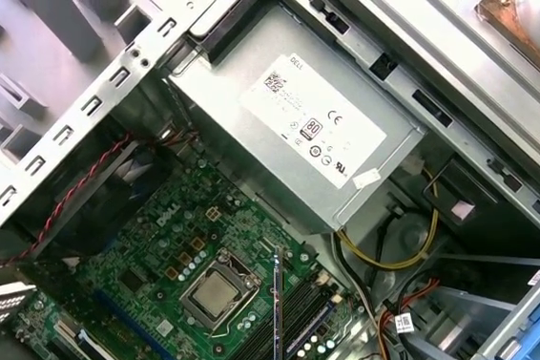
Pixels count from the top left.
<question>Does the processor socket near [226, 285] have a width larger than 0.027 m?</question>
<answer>yes</answer>
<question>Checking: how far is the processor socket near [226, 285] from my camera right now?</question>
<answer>13.9 in</answer>
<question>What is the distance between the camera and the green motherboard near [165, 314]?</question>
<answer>14.0 in</answer>
